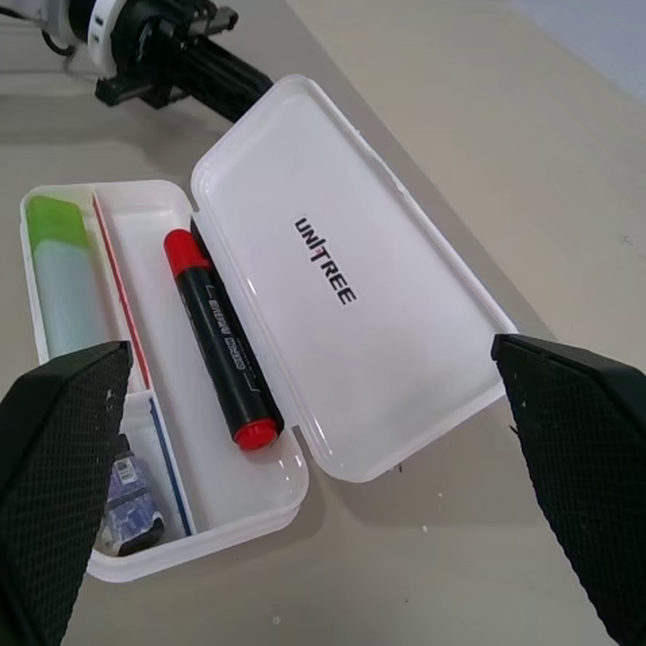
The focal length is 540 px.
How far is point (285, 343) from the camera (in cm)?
24.0
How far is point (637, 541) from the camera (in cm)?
6.5
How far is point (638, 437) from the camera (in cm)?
6.5
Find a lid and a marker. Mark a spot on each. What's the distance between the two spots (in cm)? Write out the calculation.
Lid: at (366, 318), depth ≈ 21.9 cm
Marker: at (253, 429), depth ≈ 21.2 cm
Gap across the image ≈ 6.4 cm
Depth gap = 21.9 - 21.2 = 0.7 cm
Straight-line distance = sqrt(gap across the image^2 + depth gap^2) = sqrt(6.4^2 + 0.7^2) = 6.4 cm
